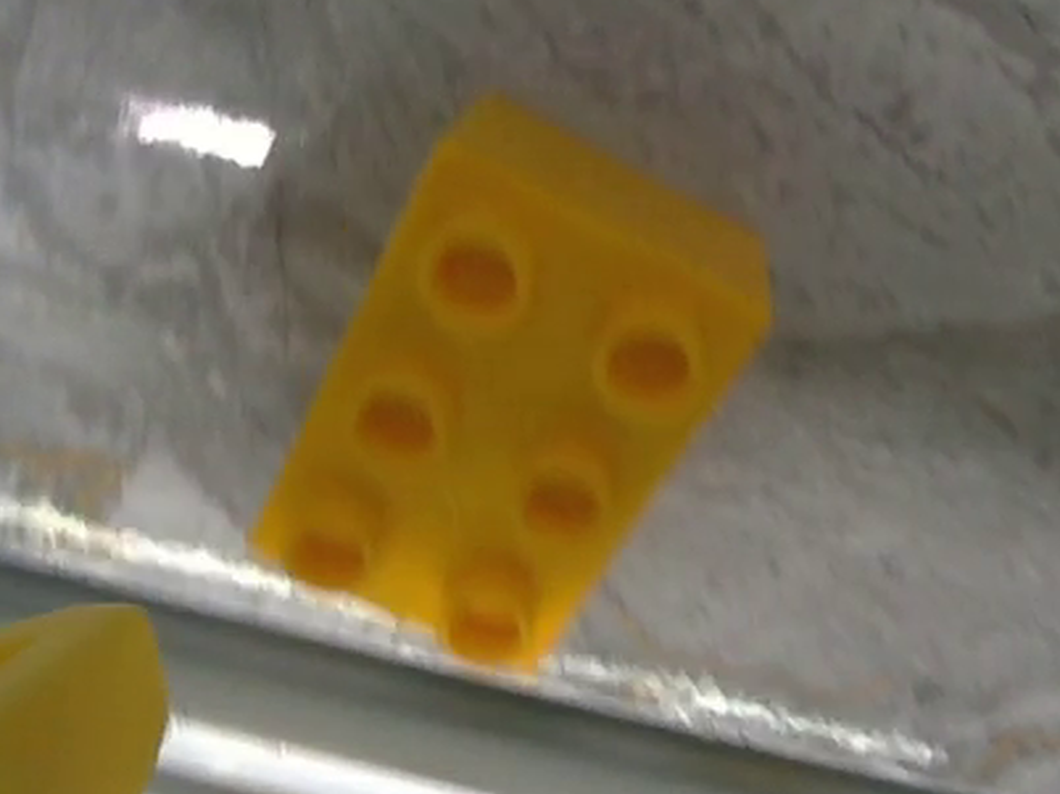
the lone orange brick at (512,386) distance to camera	0.091 meters
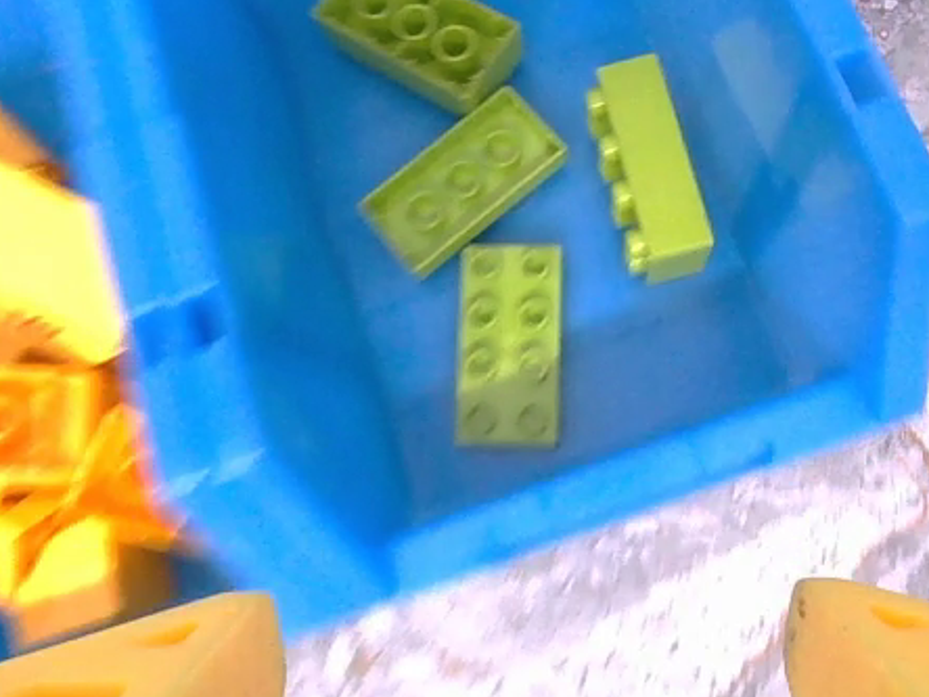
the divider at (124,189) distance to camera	0.171 meters
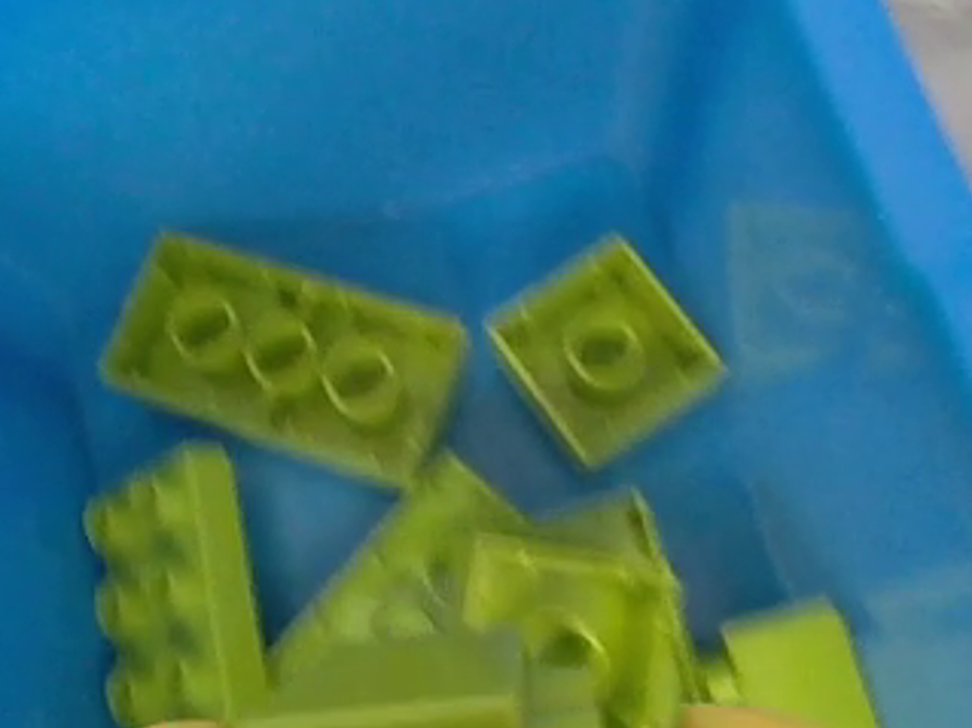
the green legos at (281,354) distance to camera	0.230 meters
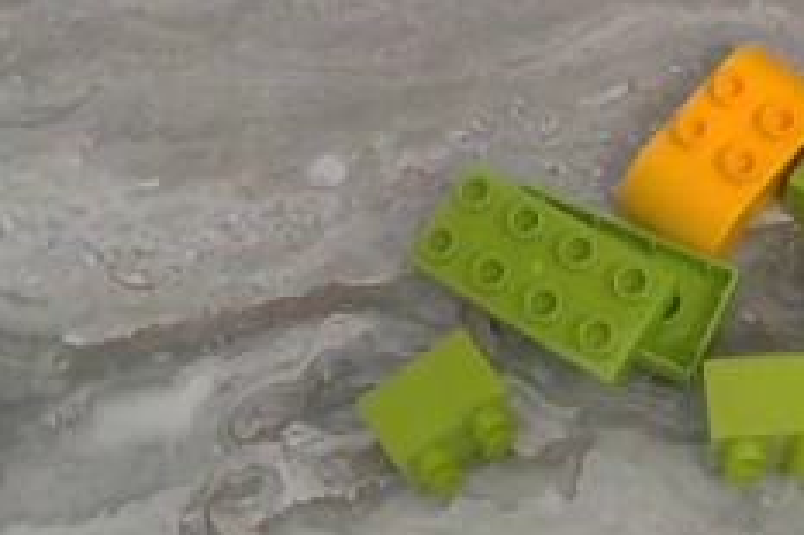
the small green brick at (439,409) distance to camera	0.321 meters
